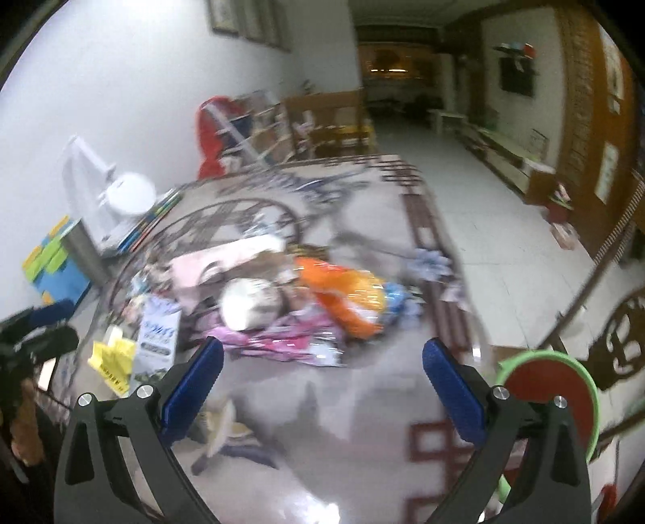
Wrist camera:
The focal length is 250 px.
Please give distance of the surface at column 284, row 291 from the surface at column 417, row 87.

5.68 m.

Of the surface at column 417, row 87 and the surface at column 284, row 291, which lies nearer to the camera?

The surface at column 284, row 291.

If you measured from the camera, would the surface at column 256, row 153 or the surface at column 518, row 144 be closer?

The surface at column 256, row 153.

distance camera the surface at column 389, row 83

3.95 m.

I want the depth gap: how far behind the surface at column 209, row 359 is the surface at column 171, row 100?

0.66 m.

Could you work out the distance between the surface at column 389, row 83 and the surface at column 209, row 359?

5.72 m.

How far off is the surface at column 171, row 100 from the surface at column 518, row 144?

3.34 m.

